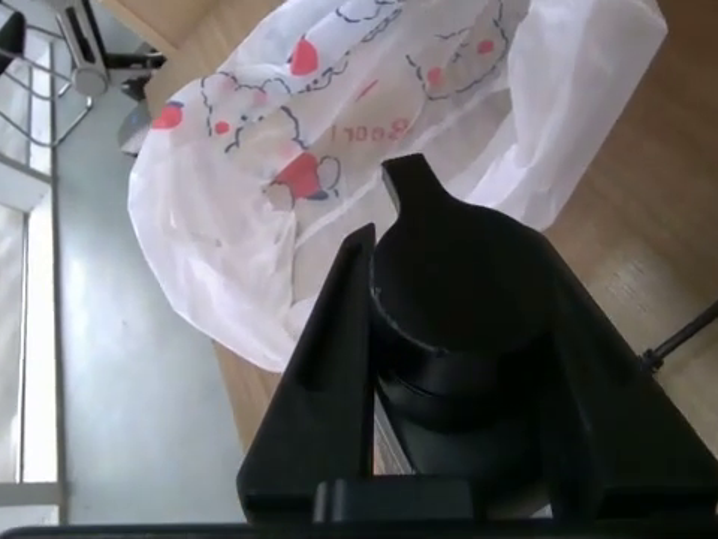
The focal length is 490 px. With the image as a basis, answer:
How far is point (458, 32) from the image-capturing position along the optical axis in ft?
1.018

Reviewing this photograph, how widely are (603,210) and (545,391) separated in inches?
8.15

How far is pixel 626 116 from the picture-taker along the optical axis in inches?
10.63

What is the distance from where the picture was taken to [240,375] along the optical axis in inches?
14.46

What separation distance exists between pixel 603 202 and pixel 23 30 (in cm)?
315.5

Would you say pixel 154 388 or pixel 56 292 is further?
pixel 56 292

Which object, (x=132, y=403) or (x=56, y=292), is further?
(x=56, y=292)

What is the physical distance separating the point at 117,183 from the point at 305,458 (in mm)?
2501

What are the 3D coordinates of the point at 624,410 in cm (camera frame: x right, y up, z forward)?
(4.0, -2.1, 7.0)

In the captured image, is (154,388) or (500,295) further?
(154,388)

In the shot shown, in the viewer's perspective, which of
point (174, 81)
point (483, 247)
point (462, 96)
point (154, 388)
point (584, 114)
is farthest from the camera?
point (154, 388)

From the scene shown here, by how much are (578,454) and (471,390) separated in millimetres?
19

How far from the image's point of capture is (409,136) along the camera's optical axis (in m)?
0.352

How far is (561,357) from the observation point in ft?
0.259

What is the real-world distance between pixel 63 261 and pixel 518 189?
2501 millimetres

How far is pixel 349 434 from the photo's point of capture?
7.4cm

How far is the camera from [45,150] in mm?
2816

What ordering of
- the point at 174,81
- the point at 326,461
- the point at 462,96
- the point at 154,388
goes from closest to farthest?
the point at 326,461 < the point at 462,96 < the point at 174,81 < the point at 154,388

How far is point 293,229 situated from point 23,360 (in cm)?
222.8

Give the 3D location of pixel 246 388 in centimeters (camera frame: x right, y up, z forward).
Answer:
(-8.0, -8.6, 36.0)

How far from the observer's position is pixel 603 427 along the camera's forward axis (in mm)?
68

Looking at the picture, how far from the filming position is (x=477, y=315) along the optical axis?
0.266ft

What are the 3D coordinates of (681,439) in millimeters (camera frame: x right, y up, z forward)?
(46, -24, 66)
